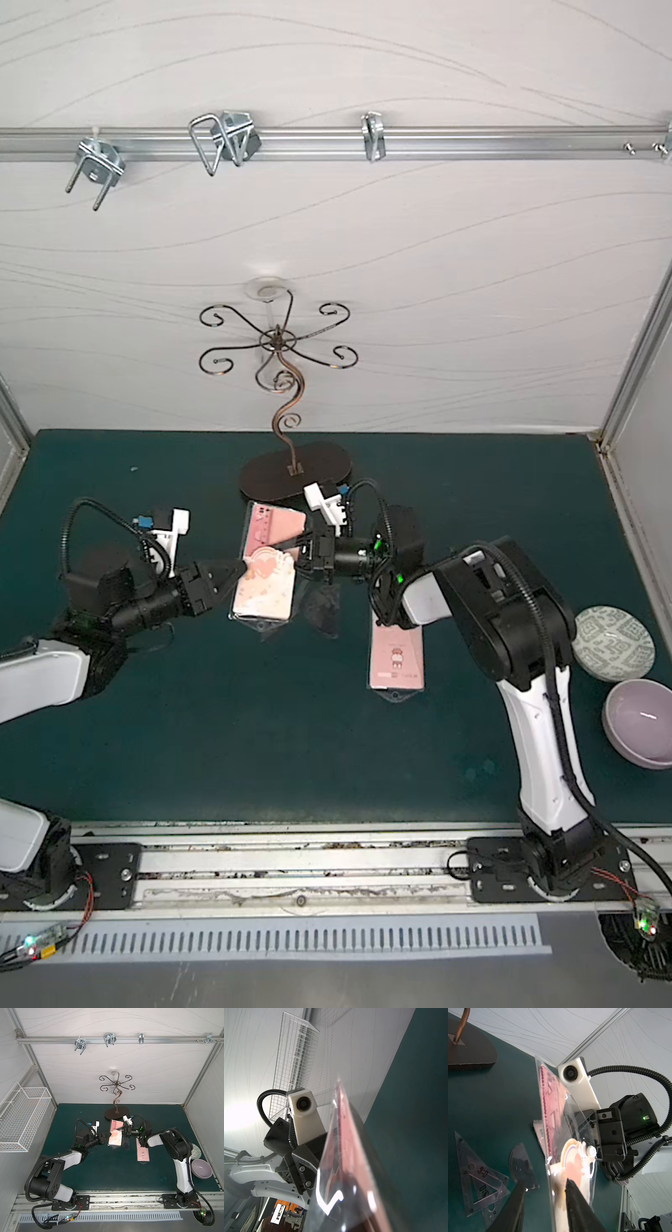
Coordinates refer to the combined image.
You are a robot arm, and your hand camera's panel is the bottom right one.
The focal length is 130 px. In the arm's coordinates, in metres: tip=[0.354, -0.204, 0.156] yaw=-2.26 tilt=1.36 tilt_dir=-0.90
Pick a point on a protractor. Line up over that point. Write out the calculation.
Protractor: pixel (522, 1166)
Where the gripper would land: (547, 1187)
Offset right in the image ~ 0.067 m (as if seen from straight overhead; perspective puts the point's pixel left of the landing spot)
Offset up in the image ~ 0.088 m
Image right, in the arm's axes = (cos(yaw), sin(yaw)) = (cos(-2.26), sin(-2.26)) = (-0.636, -0.772)
Image up, in the arm's axes = (-sin(yaw), cos(yaw)) = (0.772, -0.636)
Move = offset right * image right + offset up * image up = 0.067 * (-0.636, -0.772) + 0.088 * (0.772, -0.636) = (0.025, -0.108) m
New position = tip + move = (0.354, -0.204) + (0.025, -0.108) = (0.379, -0.312) m
Length of the move = sqrt(0.025**2 + (-0.108)**2) = 0.111 m
Lined up before the move (within 0.02 m)? 0.111 >= 0.02, so no
